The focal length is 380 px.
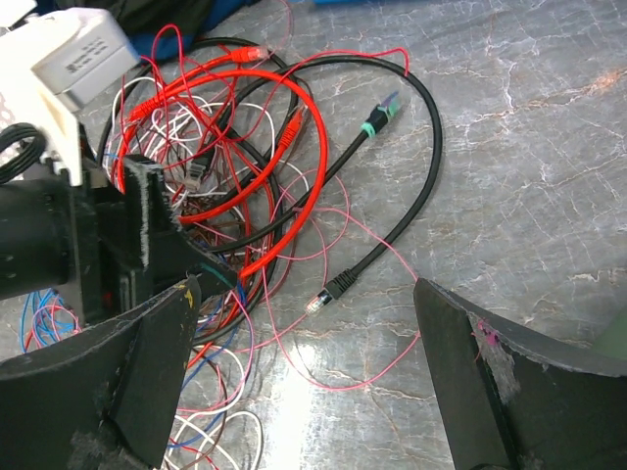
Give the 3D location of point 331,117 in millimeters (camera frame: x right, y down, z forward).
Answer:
(17, -102, 327)

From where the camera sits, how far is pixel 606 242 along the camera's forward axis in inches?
9.34

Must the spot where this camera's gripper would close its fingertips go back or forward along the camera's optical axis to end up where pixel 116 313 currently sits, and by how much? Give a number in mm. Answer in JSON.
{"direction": "forward", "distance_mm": 55}

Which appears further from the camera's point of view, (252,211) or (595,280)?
(252,211)

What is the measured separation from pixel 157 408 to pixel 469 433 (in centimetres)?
8.7

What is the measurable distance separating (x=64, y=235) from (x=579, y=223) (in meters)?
0.298

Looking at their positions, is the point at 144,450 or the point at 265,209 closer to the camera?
the point at 144,450

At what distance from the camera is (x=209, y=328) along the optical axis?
0.301m

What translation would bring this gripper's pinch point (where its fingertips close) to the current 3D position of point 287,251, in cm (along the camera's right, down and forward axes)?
(-1.7, -0.9, 15.6)

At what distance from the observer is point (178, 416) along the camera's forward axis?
29.2 cm

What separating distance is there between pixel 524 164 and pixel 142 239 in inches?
9.86

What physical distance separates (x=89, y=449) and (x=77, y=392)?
0.014 m

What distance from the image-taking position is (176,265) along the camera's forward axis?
8.59 inches

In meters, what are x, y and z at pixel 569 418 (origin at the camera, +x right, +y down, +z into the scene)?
(0.042, 0.030, 0.062)

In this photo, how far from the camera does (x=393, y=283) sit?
0.892 feet

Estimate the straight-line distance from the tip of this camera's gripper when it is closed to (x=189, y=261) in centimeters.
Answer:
10.3

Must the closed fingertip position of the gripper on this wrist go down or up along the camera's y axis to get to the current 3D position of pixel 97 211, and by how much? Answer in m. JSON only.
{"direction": "up", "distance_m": 0.032}

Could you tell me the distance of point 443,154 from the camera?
28.7 cm

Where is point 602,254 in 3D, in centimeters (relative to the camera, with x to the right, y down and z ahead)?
(18.2, 1.1, 23.6)

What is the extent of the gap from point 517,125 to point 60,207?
0.959ft

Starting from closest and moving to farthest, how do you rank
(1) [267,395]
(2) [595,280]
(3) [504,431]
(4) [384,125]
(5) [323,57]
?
(3) [504,431], (2) [595,280], (1) [267,395], (4) [384,125], (5) [323,57]

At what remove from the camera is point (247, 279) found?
0.302 metres

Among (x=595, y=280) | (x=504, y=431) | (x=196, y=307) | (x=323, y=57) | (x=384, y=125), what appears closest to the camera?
(x=504, y=431)

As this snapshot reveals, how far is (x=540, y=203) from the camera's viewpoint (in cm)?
25.6

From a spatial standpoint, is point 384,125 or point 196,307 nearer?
point 196,307

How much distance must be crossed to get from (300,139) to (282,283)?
4.94 inches

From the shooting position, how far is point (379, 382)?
0.256 m
